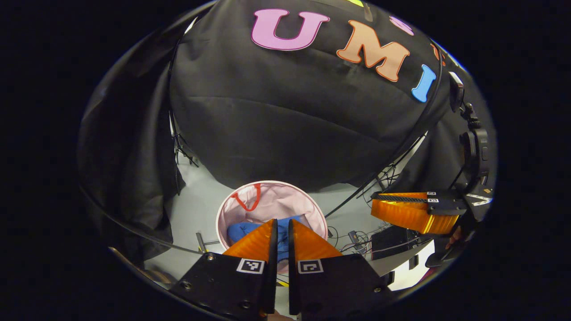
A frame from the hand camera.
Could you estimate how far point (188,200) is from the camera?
~21.1 inches
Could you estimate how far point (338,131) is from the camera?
~22.2 inches
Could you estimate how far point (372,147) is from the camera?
~25.2 inches
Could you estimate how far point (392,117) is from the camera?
~19.4 inches
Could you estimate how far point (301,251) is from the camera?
~3.5 inches
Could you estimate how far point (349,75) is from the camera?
~16.3 inches
